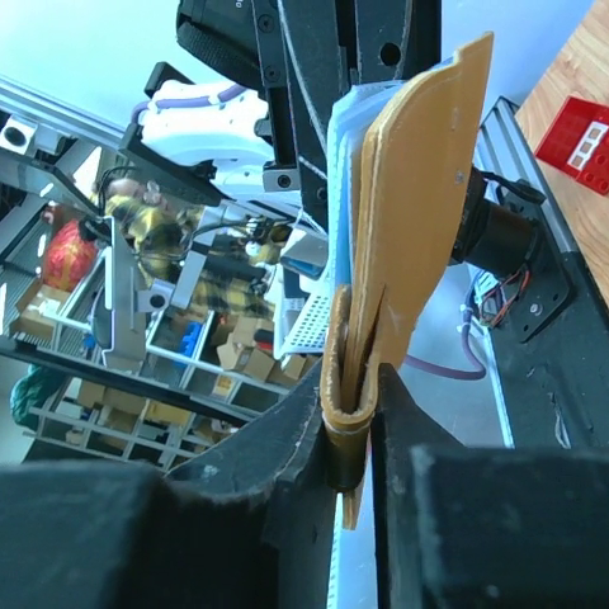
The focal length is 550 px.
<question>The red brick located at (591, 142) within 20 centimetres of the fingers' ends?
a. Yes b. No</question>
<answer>b</answer>
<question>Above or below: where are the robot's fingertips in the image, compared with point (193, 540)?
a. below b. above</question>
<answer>b</answer>
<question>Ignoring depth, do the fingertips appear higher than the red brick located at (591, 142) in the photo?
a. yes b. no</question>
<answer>b</answer>
